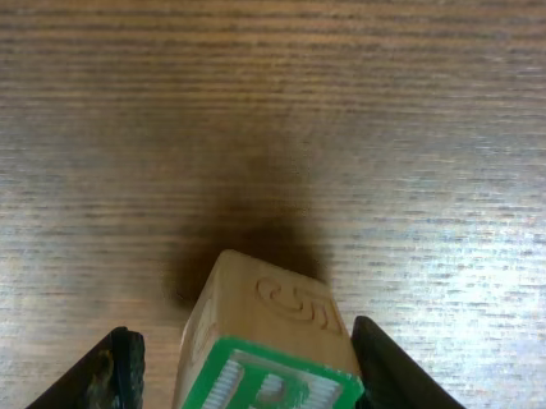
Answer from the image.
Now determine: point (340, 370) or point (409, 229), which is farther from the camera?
point (409, 229)
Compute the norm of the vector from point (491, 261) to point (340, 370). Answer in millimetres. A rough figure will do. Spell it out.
fifty-three millimetres
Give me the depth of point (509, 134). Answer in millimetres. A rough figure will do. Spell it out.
ninety-five millimetres
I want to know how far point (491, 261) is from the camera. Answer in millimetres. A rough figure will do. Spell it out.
one hundred seven millimetres
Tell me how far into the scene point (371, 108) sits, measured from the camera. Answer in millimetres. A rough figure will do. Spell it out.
ninety millimetres
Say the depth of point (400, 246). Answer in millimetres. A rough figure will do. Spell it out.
one hundred four millimetres
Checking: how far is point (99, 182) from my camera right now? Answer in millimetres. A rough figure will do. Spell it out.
ninety-one millimetres
